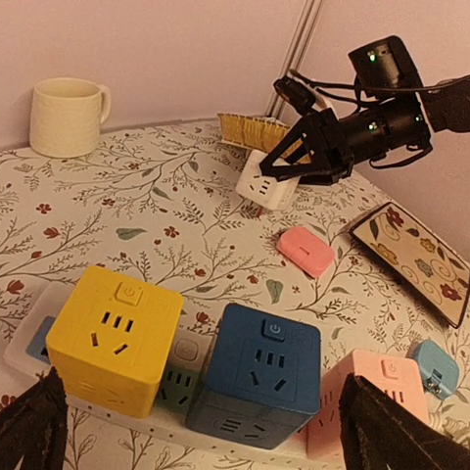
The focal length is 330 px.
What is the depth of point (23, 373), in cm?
20.0
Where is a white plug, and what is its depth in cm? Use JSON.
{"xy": [264, 187], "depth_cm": 38.1}
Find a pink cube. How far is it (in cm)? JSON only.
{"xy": [399, 370], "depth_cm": 17.5}
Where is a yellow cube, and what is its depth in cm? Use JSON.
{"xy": [116, 338], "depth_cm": 15.3}
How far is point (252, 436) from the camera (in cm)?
16.0
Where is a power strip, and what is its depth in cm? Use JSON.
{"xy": [24, 324], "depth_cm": 19.9}
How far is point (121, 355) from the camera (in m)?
0.146
